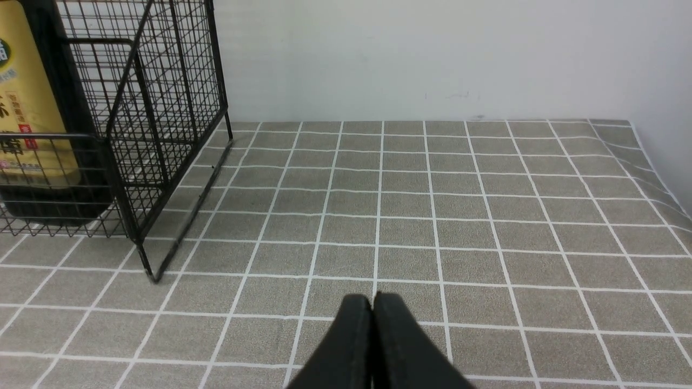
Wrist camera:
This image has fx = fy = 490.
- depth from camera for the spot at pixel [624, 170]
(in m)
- 0.506 meters
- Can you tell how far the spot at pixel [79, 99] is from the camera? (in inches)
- 13.1 inches
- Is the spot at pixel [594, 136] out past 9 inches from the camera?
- Yes
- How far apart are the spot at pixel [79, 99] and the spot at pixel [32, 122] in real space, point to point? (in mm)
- 35 millimeters
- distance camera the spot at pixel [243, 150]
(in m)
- 0.519 meters
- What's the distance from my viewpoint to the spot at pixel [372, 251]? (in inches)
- 15.0 inches
